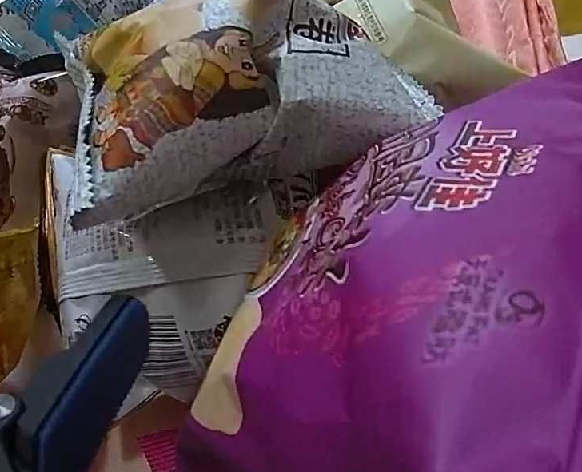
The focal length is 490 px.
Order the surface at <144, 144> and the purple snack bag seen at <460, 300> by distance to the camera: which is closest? purple snack bag seen at <460, 300>
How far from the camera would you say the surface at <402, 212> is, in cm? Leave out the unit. 8.3
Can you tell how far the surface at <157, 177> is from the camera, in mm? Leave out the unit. 120
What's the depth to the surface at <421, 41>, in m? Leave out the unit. 0.167
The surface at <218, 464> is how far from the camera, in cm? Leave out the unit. 9.8
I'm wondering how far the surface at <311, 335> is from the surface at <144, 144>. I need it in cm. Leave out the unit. 6.4
